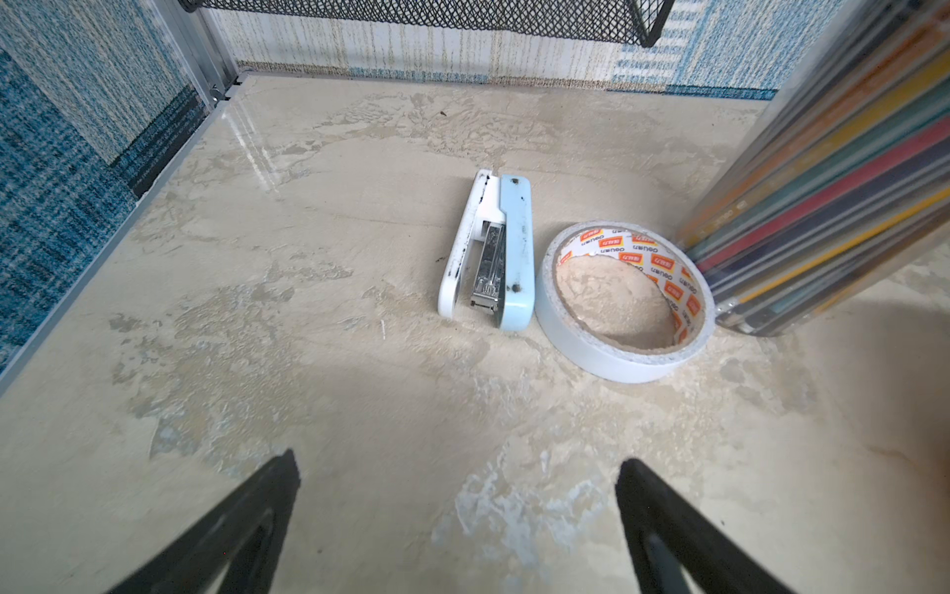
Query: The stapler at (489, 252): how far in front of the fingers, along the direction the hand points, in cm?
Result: 11.6 centimeters
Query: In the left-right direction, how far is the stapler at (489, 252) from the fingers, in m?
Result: 0.016 meters right
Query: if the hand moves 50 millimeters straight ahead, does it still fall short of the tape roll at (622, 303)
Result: yes
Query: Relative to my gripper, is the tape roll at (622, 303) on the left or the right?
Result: right
